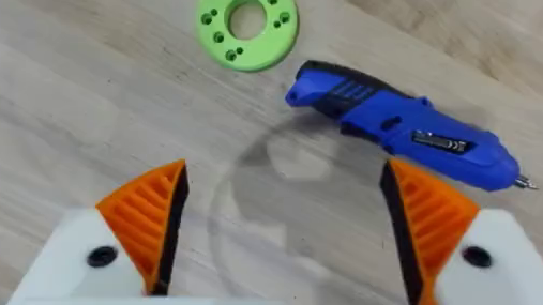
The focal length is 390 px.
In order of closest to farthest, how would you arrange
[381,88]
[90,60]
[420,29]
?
[381,88] → [420,29] → [90,60]

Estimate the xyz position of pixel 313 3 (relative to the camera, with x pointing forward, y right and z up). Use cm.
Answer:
(35.5, 3.8, 13.5)

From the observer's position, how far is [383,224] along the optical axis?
0.37 metres

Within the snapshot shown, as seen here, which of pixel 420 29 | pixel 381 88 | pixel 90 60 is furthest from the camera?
pixel 90 60

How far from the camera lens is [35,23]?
379 mm

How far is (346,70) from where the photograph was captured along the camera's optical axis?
332 millimetres

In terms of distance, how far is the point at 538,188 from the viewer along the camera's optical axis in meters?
0.35

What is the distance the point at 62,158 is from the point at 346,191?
0.28 metres

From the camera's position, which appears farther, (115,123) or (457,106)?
(115,123)

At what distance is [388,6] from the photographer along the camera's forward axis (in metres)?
0.35

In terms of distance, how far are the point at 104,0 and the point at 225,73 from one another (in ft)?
0.44

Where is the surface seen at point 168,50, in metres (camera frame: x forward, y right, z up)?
(0.370, -0.096, 0.095)

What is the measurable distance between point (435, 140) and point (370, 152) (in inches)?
2.56

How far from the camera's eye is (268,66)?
1.166 feet

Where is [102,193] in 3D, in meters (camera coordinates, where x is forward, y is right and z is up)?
(0.389, -0.166, -0.040)

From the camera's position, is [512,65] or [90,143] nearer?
[512,65]

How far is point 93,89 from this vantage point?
1.244ft

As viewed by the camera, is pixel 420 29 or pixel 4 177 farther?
pixel 4 177

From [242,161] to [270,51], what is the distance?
10.4cm

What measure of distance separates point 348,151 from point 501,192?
14.5 centimetres

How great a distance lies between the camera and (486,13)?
0.34 metres

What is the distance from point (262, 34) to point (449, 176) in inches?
7.86

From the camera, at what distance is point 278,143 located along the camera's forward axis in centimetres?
36.8
